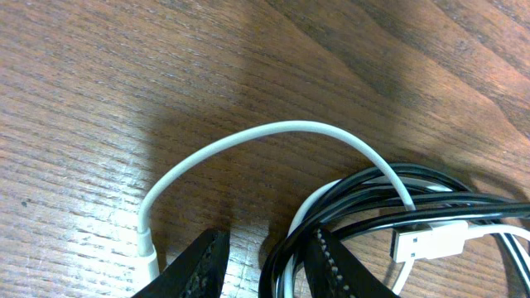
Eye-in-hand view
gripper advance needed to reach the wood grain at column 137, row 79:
1.6 centimeters
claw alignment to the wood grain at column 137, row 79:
left 4.1 centimeters, up 5.5 centimeters
